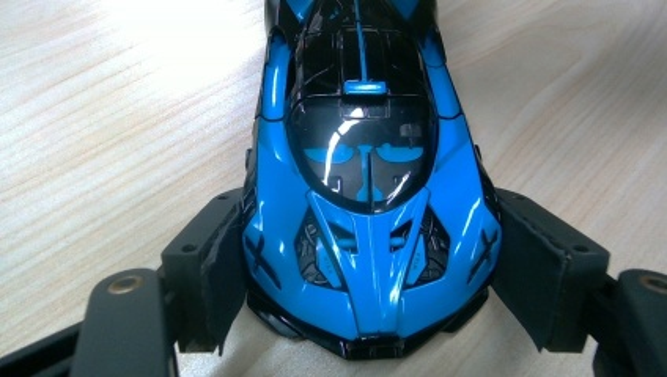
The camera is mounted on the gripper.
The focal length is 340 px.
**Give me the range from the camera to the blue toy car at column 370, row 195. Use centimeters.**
7.8 centimeters.

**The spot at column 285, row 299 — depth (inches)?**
2.8 inches.

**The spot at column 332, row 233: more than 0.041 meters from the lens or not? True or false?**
True.

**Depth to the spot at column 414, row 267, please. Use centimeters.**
7.3 centimeters.

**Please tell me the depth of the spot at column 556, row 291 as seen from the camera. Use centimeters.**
6.4 centimeters.

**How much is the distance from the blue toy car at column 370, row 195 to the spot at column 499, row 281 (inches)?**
1.5 inches.

